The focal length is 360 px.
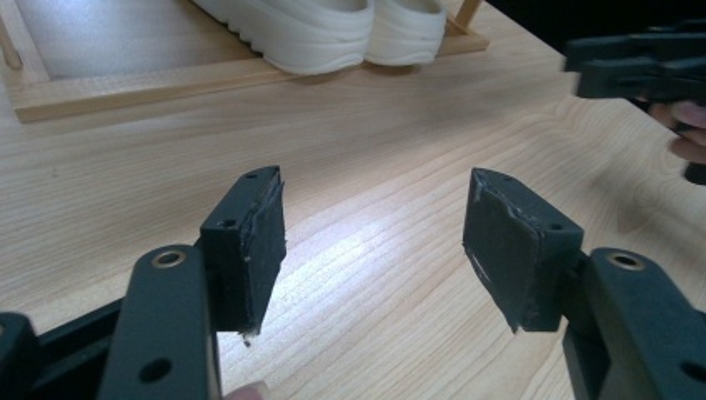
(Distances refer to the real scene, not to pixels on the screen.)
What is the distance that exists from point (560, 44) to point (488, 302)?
0.608 meters

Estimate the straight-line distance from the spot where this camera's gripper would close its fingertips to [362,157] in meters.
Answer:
0.154

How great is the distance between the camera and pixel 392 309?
7.54 inches

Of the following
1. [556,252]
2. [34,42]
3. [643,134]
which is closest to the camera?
[556,252]

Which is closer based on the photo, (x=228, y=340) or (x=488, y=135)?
(x=228, y=340)

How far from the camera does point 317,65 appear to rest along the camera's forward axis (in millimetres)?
270

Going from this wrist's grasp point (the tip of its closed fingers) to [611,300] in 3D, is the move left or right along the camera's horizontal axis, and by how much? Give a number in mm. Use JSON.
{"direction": "right", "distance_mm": 39}

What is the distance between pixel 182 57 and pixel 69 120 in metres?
0.092

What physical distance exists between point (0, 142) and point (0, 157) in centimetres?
1.0

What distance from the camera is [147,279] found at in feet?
0.224

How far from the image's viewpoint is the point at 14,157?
181 mm

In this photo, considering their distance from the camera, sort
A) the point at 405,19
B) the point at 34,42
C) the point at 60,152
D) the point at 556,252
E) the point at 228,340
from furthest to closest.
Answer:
the point at 405,19, the point at 34,42, the point at 60,152, the point at 228,340, the point at 556,252

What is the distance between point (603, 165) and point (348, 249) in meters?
0.303

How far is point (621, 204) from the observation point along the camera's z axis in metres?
0.324

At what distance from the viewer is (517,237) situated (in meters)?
0.083

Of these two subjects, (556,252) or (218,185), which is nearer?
(556,252)

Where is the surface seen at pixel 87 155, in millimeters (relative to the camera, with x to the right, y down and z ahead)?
(-144, -24, 194)

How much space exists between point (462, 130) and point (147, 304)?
11.87 inches

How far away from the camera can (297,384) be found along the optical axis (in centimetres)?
15.6

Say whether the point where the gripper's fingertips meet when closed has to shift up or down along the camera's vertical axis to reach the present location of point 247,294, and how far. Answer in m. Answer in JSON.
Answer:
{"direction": "down", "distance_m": 0.025}

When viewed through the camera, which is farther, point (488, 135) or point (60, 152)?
point (488, 135)

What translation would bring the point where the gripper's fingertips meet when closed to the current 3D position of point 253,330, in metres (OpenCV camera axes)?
(-0.028, 0.035, -0.024)

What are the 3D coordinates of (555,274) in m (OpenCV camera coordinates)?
(0.043, 0.016, 0.077)

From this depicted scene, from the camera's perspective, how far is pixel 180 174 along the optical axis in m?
0.205

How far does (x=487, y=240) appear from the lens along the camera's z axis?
9.8 cm

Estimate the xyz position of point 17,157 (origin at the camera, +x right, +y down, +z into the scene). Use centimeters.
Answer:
(-17.0, -2.2, 18.2)

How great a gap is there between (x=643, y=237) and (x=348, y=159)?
10.21 inches
